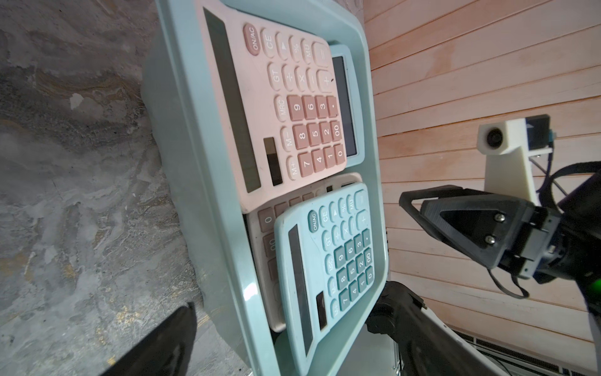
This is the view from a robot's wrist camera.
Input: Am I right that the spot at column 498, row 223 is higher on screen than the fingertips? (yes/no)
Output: Yes
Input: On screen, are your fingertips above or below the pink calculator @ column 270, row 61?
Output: Below
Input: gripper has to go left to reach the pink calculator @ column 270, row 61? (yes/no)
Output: Yes
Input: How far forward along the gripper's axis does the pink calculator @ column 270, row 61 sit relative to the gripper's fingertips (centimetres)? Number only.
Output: 11.2
